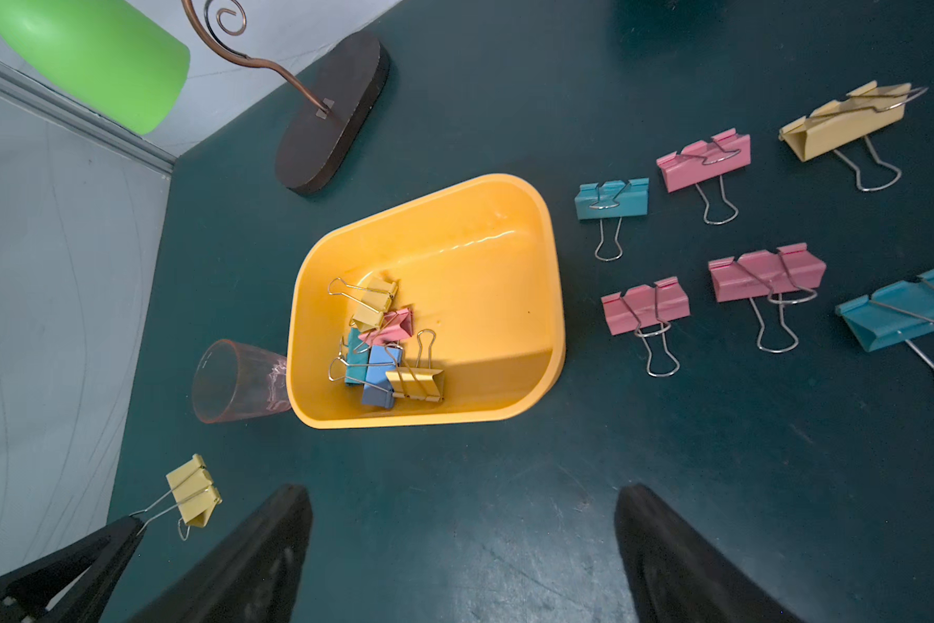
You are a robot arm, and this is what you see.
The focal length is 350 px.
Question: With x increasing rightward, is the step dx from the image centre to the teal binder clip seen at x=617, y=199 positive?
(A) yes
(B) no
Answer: A

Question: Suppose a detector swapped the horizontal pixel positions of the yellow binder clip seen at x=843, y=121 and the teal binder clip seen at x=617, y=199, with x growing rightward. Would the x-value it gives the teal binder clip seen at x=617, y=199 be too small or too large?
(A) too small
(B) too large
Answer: B

